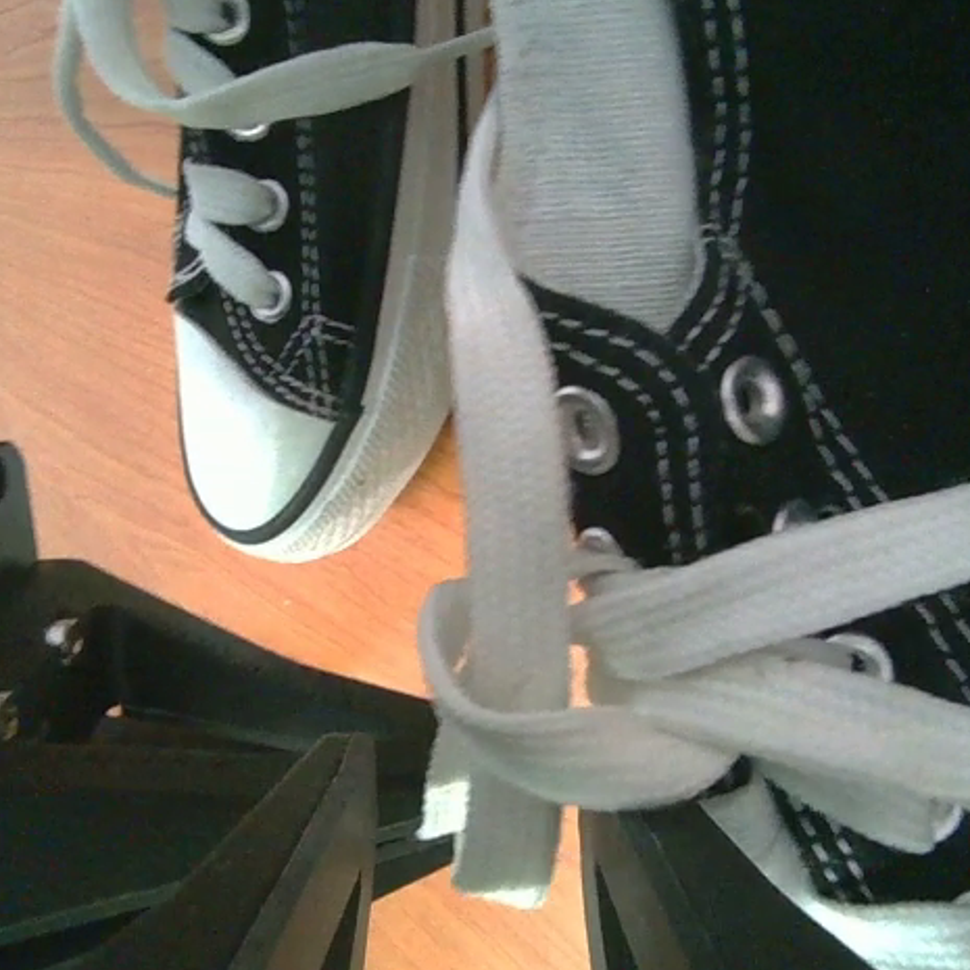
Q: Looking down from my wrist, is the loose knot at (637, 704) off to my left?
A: no
